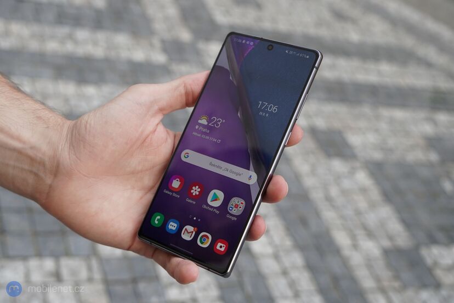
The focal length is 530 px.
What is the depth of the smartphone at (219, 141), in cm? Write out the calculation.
Edge pixels: (274, 42), (181, 258)
Real size across the view ~ 16.1 cm
Apparent size = sqrt((274 - 181)**2 + (258 - 42)**2) = 235 px
Distance = focal length * real size / apparent size = 530 * 16.1 / 235 = 36.3 cm
